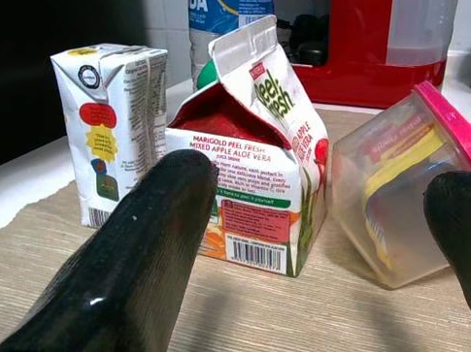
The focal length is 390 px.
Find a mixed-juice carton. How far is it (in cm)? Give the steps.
Location: (256, 190)
Opposite edges: (214, 39), (291, 276)
Apparent size = sqrt((291 - 214)**2 + (276 - 39)**2) = 249 px
Actual size ~ 11.4 cm
Distance = focal length * actual size / apparent size = 390 * 11.4 / 249 = 17.9 cm
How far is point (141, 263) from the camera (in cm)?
6.1
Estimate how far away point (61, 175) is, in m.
0.280
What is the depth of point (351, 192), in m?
0.178
